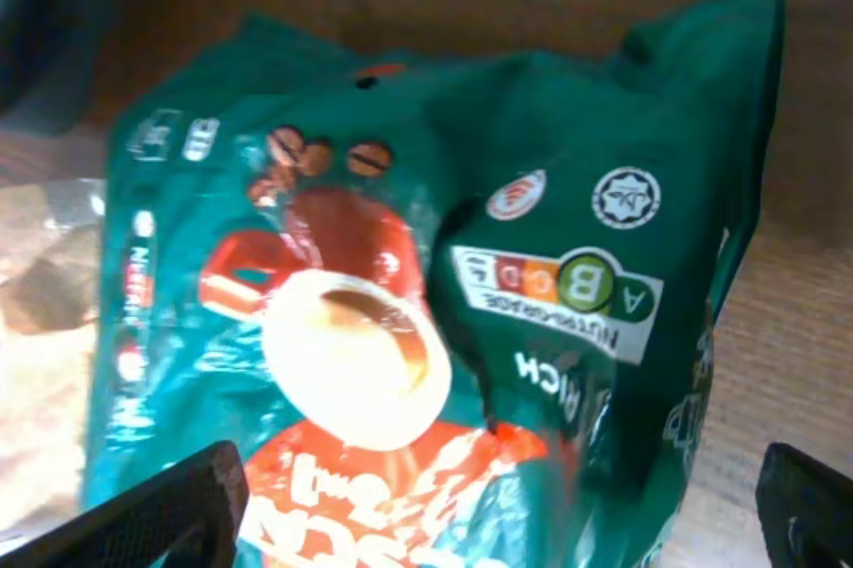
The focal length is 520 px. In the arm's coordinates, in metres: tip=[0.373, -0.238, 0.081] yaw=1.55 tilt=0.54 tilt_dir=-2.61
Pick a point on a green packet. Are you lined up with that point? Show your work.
Green packet: pixel (424, 240)
Going straight down, the gripper lands at: (543, 427)
Offset right in the image ≈ -0.025 m
Offset up in the image ≈ 0.044 m
Image right, in the arm's axes = (cos(yaw), sin(yaw)) = (cos(1.55), sin(1.55)) = (0.021, 1.000)
Image up, in the arm's axes = (-sin(yaw), cos(yaw)) = (-1.000, 0.021)
Move = offset right · image right + offset up · image up = -0.025 · (0.021, 1.000) + 0.044 · (-1.000, 0.021) = (-0.045, -0.024) m
New position = tip + move = (0.373, -0.238) + (-0.045, -0.024) = (0.328, -0.262) m
Length of the move = √((-0.045)² + (-0.024)²) = 0.051 m
Lined up (within 0.02 m)? 0.051 ≥ 0.02, so no
